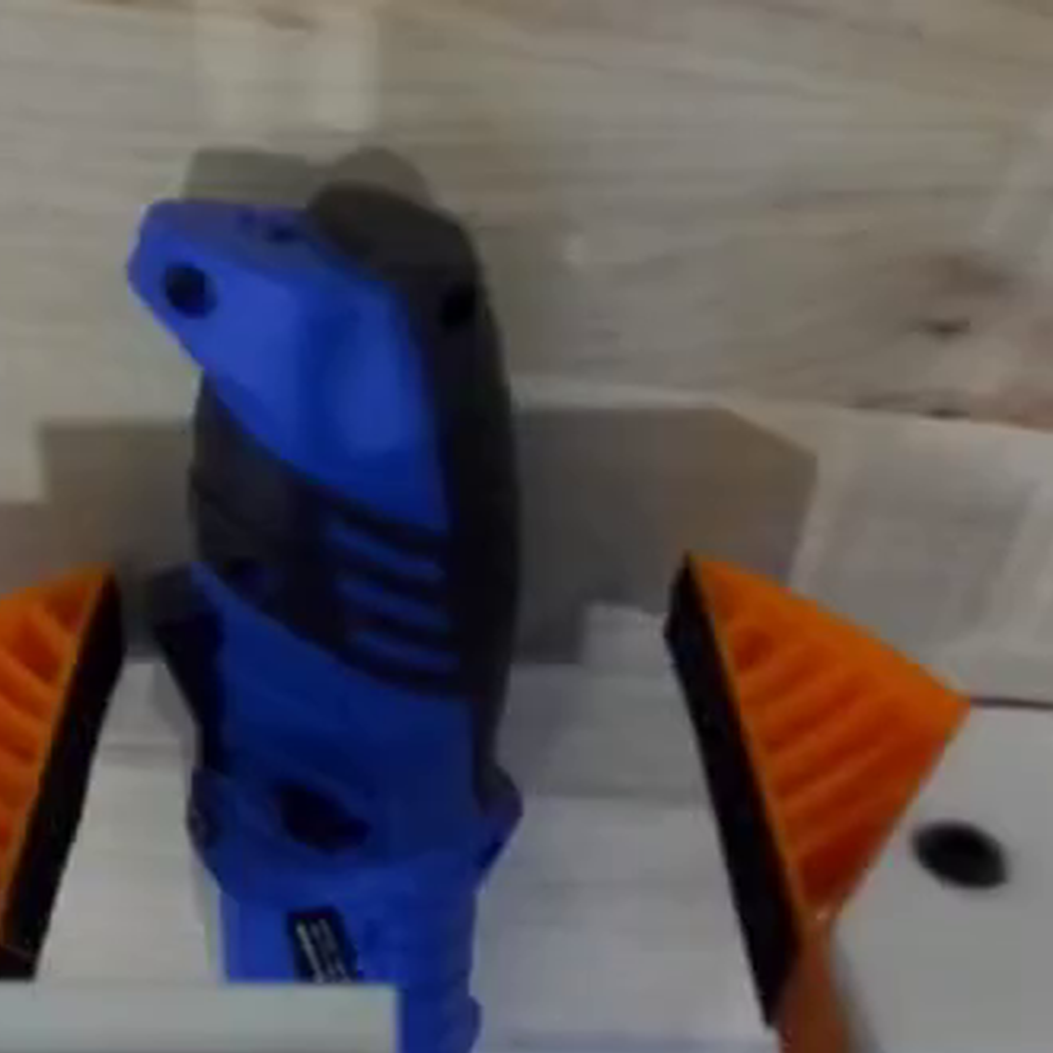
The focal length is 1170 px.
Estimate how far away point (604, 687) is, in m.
0.220
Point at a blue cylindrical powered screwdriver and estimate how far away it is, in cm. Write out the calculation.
Position in the image: (333, 617)
Edges: (177, 677), (508, 653)
Size in the image = √((508 − 177)² + (677 − 653)²) = 332 px
True size ≈ 5.0 cm
Depth = focal length × true size / size in the image = 1170 × 5.0 / 332 = 17.6 cm
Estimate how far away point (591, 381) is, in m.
0.185
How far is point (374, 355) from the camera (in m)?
0.142
